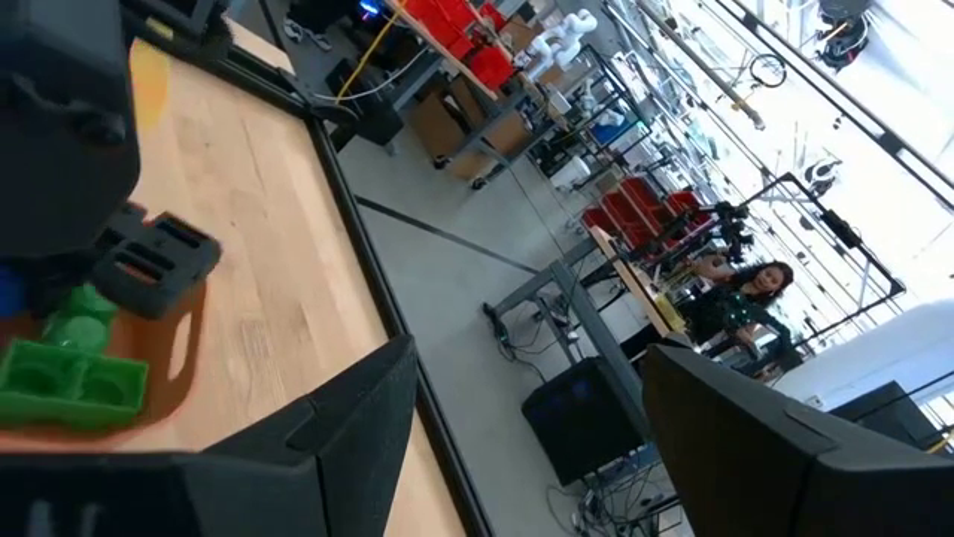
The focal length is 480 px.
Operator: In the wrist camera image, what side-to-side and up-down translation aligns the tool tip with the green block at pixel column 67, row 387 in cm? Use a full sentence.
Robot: For the TCP to aim directly at the green block at pixel column 67, row 387, the required in-plane correction is 23.0 centimetres left and 9.2 centimetres down.
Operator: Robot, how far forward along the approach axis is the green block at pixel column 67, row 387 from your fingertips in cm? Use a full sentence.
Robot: Along where the gripper points, the separation between its tips and the green block at pixel column 67, row 387 is 12.1 centimetres.
